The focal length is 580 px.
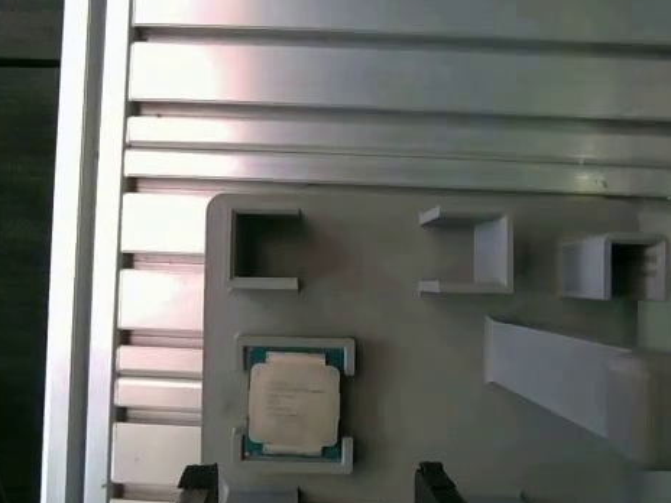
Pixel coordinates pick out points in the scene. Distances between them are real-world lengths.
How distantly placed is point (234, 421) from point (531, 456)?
15.0 cm

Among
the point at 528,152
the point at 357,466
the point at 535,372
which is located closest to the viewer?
the point at 535,372

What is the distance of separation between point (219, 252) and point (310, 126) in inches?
3.19

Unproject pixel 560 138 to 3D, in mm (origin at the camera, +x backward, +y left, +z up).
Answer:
(-309, -116, 59)

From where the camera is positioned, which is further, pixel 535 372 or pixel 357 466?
pixel 357 466

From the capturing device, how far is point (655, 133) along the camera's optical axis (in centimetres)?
31.3

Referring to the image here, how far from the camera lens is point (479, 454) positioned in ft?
0.959

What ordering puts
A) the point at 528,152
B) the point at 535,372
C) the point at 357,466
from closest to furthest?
the point at 535,372, the point at 357,466, the point at 528,152

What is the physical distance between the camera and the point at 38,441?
3.562ft

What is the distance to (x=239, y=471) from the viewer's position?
281mm

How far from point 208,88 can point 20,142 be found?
1013 mm

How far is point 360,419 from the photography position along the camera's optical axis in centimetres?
28.8

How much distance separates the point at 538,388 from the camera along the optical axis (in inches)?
9.36

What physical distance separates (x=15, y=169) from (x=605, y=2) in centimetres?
112.9

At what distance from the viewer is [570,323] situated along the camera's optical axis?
0.298m

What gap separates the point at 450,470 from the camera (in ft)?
0.956

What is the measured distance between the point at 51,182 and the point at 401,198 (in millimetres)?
1028

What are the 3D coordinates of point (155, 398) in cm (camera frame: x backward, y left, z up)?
(-28.9, 9.3, -7.6)

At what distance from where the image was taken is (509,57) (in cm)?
30.8

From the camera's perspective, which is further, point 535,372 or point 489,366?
point 489,366

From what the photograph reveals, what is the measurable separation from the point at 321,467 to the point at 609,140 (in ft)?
0.727

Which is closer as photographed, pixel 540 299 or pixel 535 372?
pixel 535 372

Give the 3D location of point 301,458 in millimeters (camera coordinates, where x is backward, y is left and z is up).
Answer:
(-275, 17, -100)
